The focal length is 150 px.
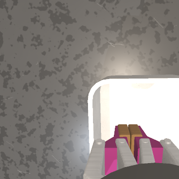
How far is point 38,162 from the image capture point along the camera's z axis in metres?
0.23

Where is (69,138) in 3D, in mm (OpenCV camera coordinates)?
(-26, 69, 218)

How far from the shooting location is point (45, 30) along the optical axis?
0.665ft

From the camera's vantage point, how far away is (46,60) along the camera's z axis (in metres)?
0.21

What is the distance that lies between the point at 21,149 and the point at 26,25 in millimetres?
175

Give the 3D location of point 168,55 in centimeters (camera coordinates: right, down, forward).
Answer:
(9.8, -4.1, 17.6)

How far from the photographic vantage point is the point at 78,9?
190mm

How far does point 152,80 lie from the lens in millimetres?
128

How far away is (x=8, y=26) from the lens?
8.33 inches

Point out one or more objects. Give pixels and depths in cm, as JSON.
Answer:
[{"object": "bin", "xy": [159, 112], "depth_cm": 18.5}]

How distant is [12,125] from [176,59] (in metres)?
0.24

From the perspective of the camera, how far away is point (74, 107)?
21.0cm

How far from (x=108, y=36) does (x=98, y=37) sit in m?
0.01

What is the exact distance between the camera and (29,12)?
20.3cm
